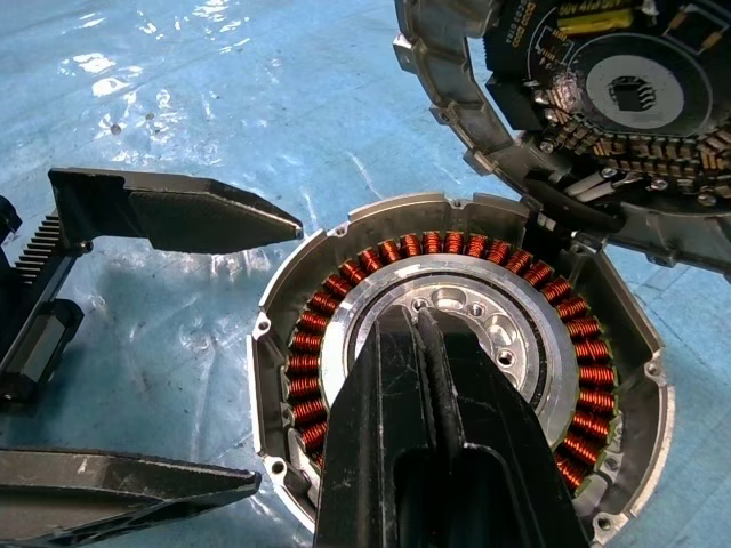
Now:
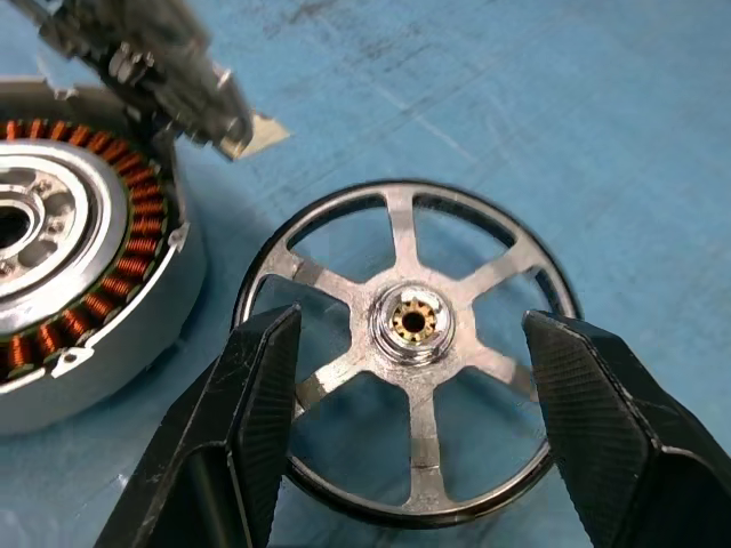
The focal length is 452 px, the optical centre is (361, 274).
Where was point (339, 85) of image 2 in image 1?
hidden
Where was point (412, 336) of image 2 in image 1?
out of view
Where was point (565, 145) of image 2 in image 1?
out of view
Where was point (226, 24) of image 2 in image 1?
hidden
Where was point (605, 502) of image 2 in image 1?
on the gripper
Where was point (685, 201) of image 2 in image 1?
out of view
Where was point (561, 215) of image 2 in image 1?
out of view
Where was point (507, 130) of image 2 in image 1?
out of view
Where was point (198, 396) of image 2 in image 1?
on the gripper
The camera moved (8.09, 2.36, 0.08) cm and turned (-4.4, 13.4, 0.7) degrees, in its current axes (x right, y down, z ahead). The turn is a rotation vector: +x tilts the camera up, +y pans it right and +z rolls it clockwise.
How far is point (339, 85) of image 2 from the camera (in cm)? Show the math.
Match in image 1: hidden, so can't triangulate
Estimated depth ~ 18.8 cm
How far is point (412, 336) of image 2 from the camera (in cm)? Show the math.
Match in image 1: out of view, so can't triangulate
Estimated depth ~ 10.5 cm
